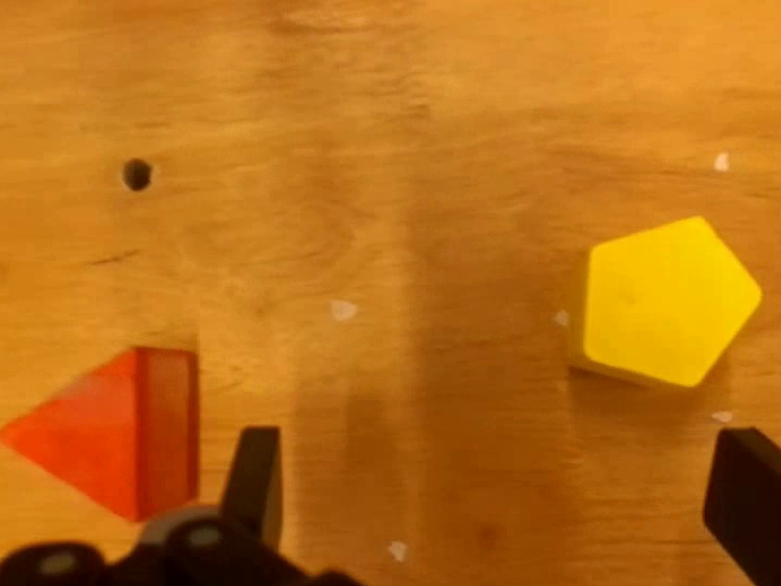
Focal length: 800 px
From the camera's spot, on which side of the red triangular block at 101,435 should I tell someone to look for the yellow block at 667,308, right or left?
[A] right
[B] left

[A] right

When the wrist drifts right in the image from above the red triangular block at 101,435, is it going toward or away from the yellow block at 667,308?
[A] away from
[B] toward

[B] toward

If y grows downward from the top of the photo, does the yellow block at 667,308 have a bigger y than the red triangular block at 101,435?
[A] yes
[B] no

[B] no

